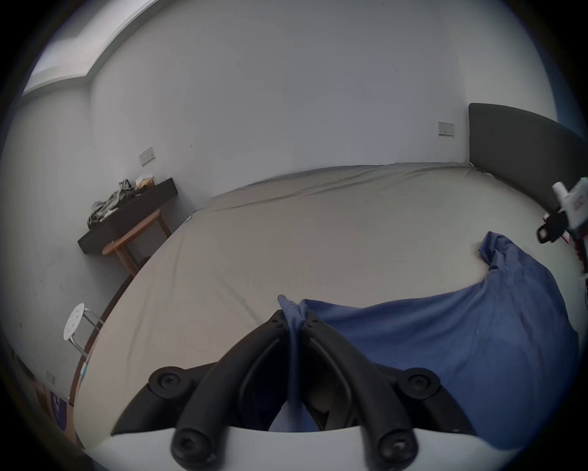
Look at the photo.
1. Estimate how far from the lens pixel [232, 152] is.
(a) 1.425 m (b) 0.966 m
(b) 0.966 m
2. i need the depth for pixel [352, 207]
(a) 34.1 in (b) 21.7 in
(b) 21.7 in
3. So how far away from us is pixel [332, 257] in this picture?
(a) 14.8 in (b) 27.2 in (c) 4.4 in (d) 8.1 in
(a) 14.8 in
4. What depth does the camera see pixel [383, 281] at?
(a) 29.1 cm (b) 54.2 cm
(a) 29.1 cm
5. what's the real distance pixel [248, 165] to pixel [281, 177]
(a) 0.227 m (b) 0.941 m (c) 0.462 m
(a) 0.227 m
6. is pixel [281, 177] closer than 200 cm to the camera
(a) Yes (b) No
(a) Yes
